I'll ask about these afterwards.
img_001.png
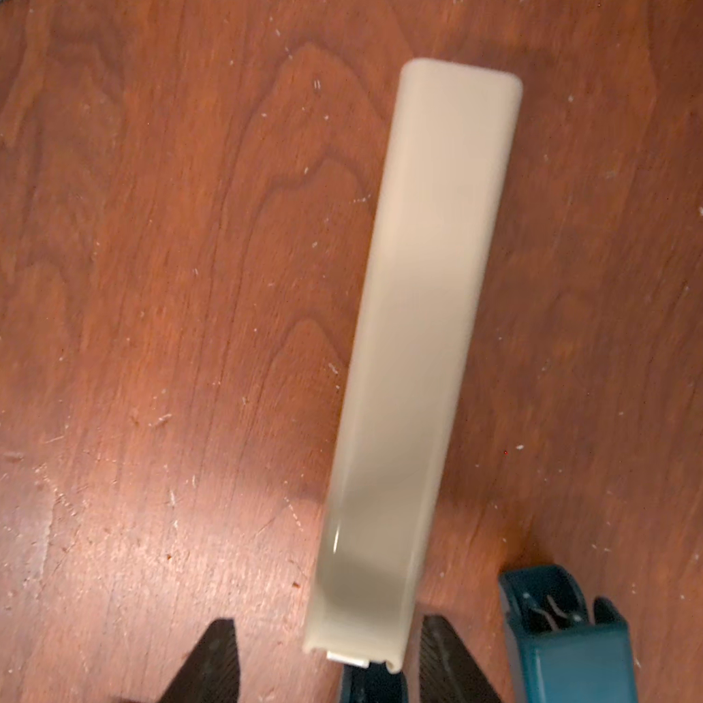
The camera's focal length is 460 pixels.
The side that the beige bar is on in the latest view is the right.
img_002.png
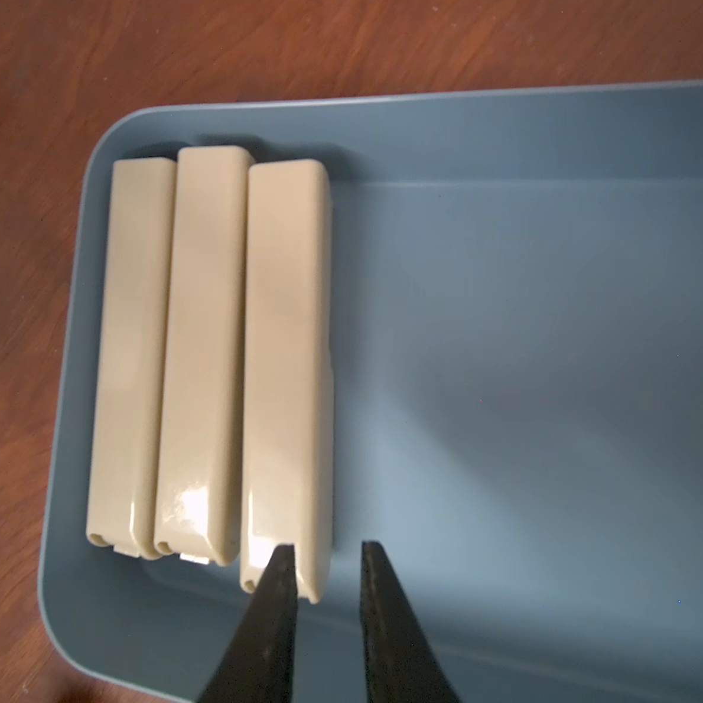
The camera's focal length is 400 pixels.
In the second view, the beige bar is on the left.
